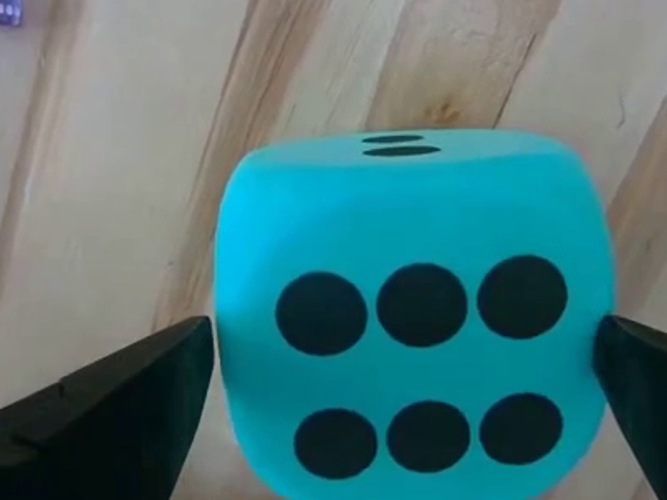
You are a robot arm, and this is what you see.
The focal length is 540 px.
Is the spot at pixel [270, 45] farther from the camera than the spot at pixel [454, 383], or is it the other way around?

the spot at pixel [270, 45]

Which of these two is further from the camera: the spot at pixel [28, 32], the spot at pixel [113, 360]?

the spot at pixel [28, 32]

Estimate the camera's range to the spot at pixel [535, 199].

0.094 m

Please report the distance between the lens and the spot at pixel [141, 138].

0.172 m

